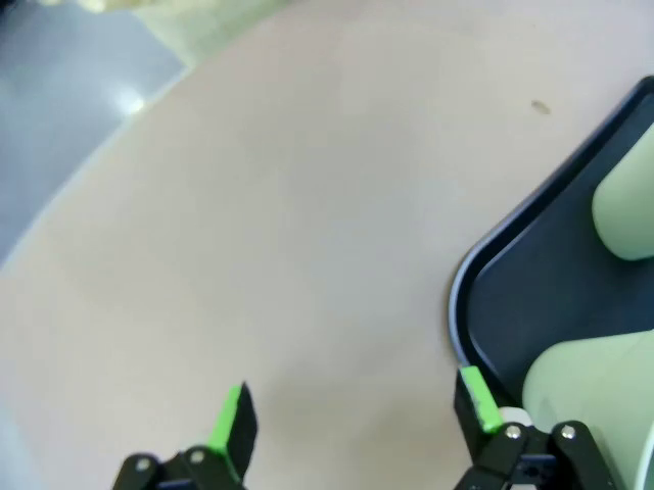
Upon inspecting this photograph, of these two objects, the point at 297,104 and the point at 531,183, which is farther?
the point at 297,104

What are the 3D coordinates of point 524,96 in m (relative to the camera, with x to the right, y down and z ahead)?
(0.151, -0.119, 0.241)

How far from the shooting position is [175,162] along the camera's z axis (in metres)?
0.288

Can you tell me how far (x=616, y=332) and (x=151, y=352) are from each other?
344 millimetres

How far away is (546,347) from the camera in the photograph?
0.682 ft

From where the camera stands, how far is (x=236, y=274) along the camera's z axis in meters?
0.259

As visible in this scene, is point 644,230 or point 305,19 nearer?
point 644,230

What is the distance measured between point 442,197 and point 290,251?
0.360 feet

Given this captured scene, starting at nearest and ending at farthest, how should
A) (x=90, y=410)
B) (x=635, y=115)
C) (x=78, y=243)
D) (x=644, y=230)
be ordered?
(x=644, y=230)
(x=635, y=115)
(x=90, y=410)
(x=78, y=243)

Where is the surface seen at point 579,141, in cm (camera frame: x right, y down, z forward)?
(19.0, -8.3, 22.7)

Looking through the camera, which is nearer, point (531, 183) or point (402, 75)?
point (531, 183)

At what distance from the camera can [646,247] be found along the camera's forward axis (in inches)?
6.57

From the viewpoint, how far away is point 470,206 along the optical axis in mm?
236

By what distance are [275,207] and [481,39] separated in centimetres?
22.0

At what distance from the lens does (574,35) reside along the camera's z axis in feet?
0.790

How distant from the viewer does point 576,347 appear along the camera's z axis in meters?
0.176

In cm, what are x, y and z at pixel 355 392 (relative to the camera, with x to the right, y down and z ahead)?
(1.7, 9.1, 22.9)

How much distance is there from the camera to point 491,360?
0.214 m

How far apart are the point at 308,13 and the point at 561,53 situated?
9.02 inches

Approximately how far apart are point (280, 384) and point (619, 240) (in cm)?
24.7

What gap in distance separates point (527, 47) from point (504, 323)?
22.6 cm

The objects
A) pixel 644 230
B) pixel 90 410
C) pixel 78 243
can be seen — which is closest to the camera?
pixel 644 230

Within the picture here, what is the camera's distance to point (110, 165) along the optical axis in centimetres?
30.5
